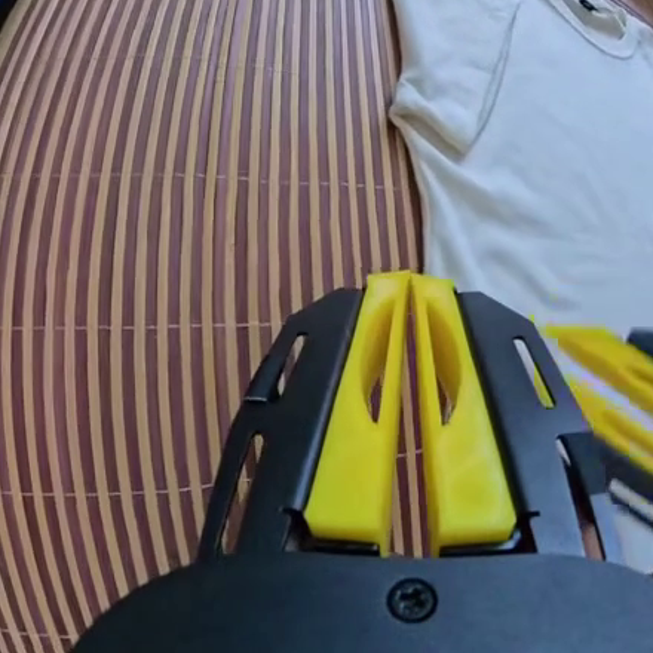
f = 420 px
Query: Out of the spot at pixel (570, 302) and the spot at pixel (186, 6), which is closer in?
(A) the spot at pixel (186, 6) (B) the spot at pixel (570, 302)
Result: A
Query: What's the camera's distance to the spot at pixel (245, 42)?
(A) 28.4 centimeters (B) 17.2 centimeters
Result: A
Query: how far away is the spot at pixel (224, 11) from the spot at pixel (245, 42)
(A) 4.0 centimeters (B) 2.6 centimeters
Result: A
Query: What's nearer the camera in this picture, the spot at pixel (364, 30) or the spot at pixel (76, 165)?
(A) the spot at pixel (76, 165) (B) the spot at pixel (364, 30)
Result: A
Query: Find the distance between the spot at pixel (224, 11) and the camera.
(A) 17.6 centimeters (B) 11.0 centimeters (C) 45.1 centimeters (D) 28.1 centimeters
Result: D
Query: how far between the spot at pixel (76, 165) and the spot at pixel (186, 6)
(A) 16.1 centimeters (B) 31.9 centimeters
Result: A
